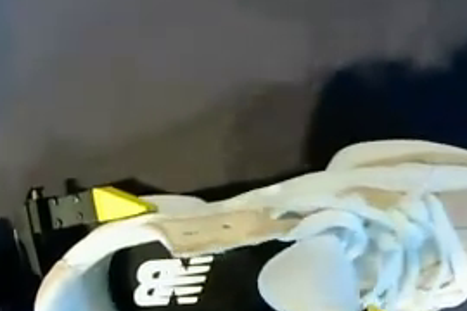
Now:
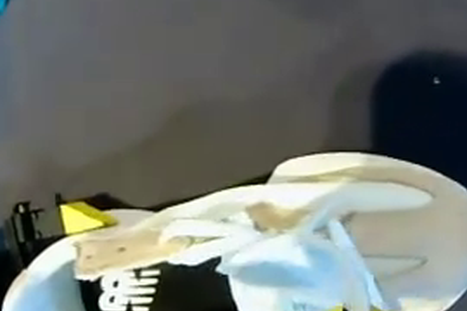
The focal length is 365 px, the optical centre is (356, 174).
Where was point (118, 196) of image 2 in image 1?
[147, 181]
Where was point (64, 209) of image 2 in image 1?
[97, 194]
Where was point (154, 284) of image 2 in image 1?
[205, 272]
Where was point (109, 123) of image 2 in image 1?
[142, 104]
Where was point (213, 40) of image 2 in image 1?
[271, 27]
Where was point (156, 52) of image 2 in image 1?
[204, 33]
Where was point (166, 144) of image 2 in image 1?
[213, 127]
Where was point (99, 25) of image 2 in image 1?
[133, 0]
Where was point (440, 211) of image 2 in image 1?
out of view
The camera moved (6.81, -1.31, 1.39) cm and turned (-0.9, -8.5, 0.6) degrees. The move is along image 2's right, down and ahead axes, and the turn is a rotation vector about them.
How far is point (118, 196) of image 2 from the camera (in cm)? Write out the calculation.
Match in image 1: (147, 181)
Lens distortion: too large to triangulate
Depth ≈ 23.1 cm
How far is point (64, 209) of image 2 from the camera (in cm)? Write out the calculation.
Match in image 1: (97, 194)
Lens distortion: too large to triangulate
Depth ≈ 18.7 cm
